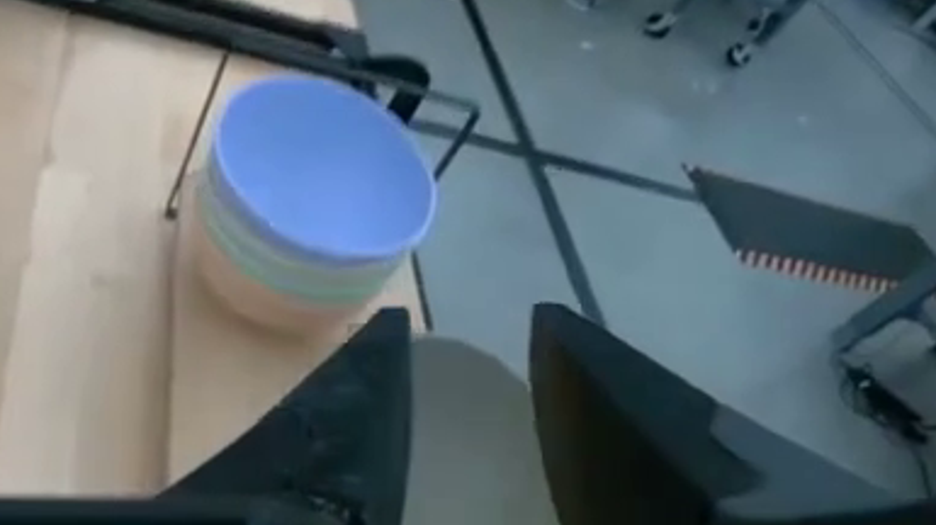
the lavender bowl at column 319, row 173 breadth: 14 centimetres
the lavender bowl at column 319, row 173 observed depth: 51 centimetres
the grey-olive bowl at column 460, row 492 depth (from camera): 40 centimetres
